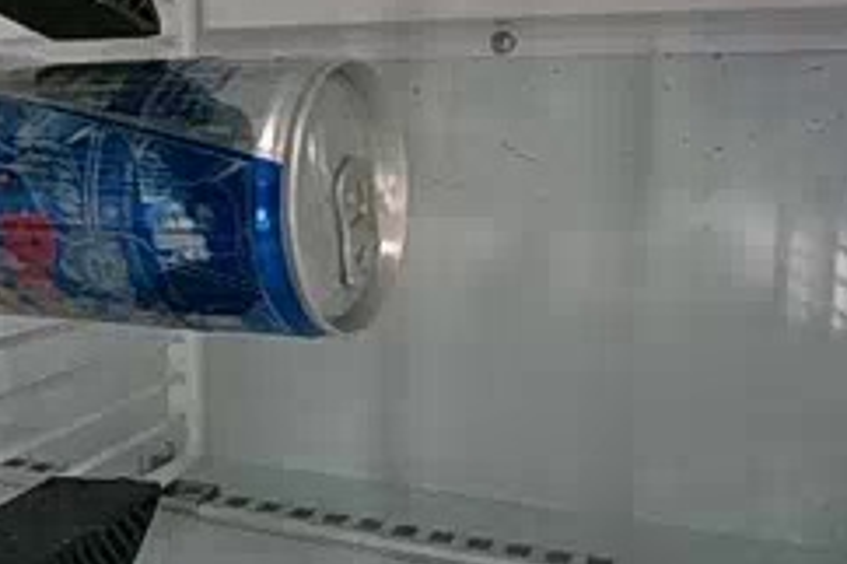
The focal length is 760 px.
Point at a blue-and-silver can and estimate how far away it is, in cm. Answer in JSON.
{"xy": [169, 194], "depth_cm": 12.5}
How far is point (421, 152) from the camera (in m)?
0.300
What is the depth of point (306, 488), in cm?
31.3
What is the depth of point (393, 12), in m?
0.284
